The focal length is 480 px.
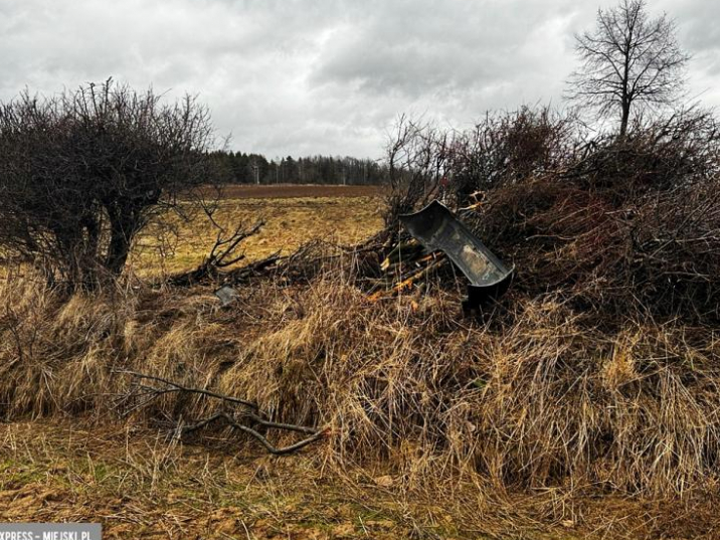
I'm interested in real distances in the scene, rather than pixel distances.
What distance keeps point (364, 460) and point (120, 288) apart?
10.9 feet

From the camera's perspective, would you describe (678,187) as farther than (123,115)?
No

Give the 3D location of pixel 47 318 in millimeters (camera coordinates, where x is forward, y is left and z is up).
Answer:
(4908, 3153, -487)

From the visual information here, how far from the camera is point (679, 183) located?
4.87m

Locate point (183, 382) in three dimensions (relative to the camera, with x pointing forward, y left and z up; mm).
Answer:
(3901, 1415, -903)

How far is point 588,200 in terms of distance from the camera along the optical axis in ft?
15.7

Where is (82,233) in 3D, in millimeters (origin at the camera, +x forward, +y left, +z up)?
(5740, 3280, 430)

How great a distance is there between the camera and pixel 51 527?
2.52m

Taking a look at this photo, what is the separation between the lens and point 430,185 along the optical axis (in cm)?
596

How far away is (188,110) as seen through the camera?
20.6 ft

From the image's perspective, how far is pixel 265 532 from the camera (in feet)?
8.15

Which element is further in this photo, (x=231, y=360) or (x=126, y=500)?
(x=231, y=360)

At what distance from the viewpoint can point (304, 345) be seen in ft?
12.4

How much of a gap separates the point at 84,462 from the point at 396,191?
4.11 metres

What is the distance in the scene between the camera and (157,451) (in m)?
3.38

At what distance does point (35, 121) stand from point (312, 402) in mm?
4788

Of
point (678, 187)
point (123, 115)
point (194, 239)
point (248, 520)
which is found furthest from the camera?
point (194, 239)

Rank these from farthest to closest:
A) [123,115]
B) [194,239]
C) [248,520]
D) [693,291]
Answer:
[194,239], [123,115], [693,291], [248,520]

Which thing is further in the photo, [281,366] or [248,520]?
[281,366]

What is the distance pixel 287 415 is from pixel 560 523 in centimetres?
191

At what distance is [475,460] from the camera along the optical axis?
299 centimetres

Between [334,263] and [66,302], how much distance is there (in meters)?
2.97

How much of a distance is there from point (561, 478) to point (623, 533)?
0.47 metres
